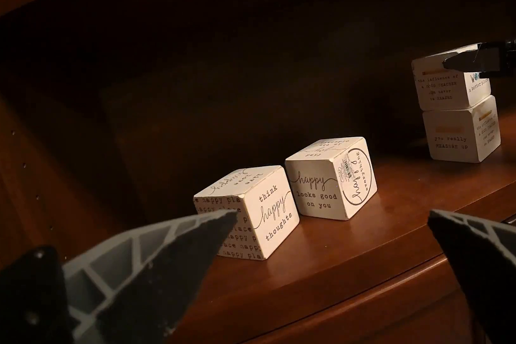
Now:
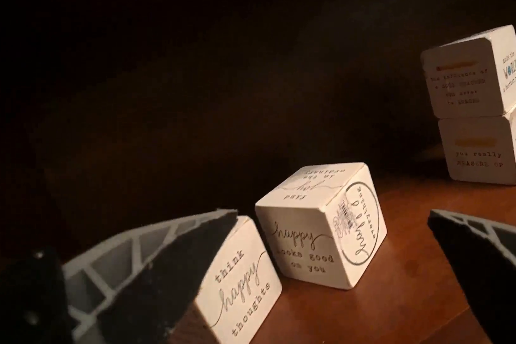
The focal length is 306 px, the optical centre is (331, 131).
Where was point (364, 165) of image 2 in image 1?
[363, 138]
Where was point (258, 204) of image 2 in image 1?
[287, 159]
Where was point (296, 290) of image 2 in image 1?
[308, 222]
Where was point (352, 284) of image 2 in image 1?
[348, 216]
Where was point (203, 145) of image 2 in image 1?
[242, 123]
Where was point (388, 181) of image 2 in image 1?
[384, 159]
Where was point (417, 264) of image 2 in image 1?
[394, 207]
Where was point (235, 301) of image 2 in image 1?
[269, 217]
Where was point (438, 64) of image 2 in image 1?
[423, 69]
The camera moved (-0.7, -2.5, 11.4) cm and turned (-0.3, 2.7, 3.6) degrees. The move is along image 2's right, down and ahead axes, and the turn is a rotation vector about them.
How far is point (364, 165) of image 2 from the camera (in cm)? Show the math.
Match in image 1: (363, 138)
Lens distortion: small
Without the rotation = (363, 138) rotated by (0.3, -2.7, -3.6) degrees = (349, 135)
Parallax in y = 135 - 165 = -30 px
Pixels from centre = 135 - 131 = 4 px
Depth = (focal length * move down - pixels from centre * move ahead) / parallax = (306 * (-2.5) - 4 * 11.4) / (-30) = (-765 - 45.6) / (-30) = -810.6 / (-30) = 27.0 cm
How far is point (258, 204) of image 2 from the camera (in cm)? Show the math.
Match in image 1: (287, 159)
Lens distortion: small
Without the rotation = (287, 159) rotated by (0.3, -2.7, -3.6) degrees = (274, 161)
Parallax in y = 161 - 204 = -43 px
Pixels from centre = 161 - 131 = 30 px
Depth = (focal length * move down - pixels from centre * move ahead) / parallax = (306 * (-2.5) - 30 * 11.4) / (-43) = (-765 - 342) / (-43) = -1107 / (-43) = 25.7 cm
